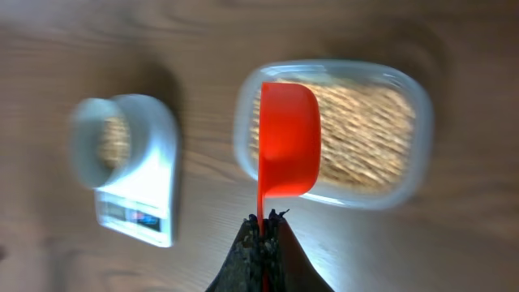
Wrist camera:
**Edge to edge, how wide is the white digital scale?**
14.3 centimetres.

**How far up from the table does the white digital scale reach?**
8.1 centimetres.

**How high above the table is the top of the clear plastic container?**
7.4 centimetres.

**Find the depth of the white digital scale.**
40.2 centimetres.

